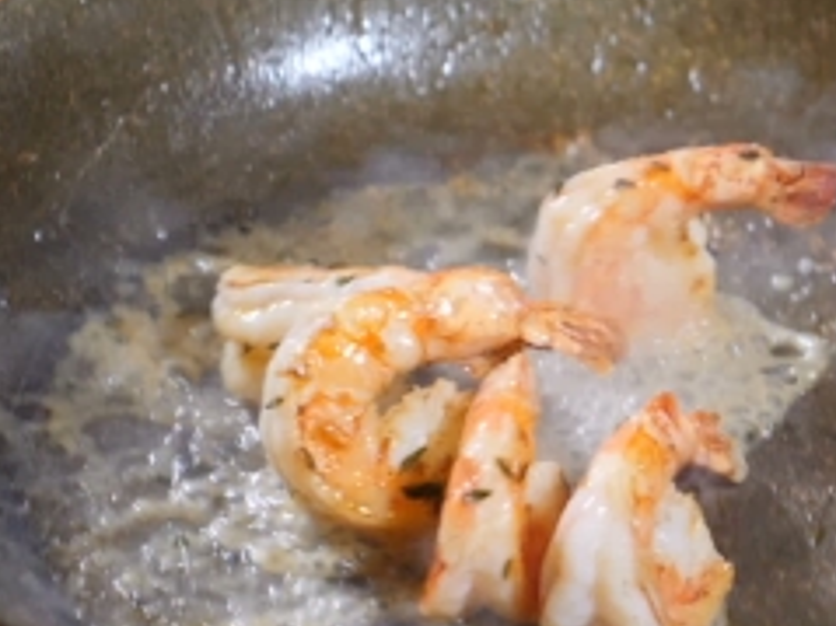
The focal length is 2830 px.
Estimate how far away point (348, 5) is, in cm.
58.0
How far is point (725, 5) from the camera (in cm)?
58.9
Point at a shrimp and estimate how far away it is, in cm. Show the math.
Pixel: (365, 372)
Endpoints: (274, 466), (561, 306)
Size in pixels = √((561 - 274)² + (466 - 306)²) = 329 px
True size ≈ 5.6 cm
Distance = focal length × true size / size in pixels = 2830 × 5.6 / 329 = 48.2 cm
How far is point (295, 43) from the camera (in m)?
0.577
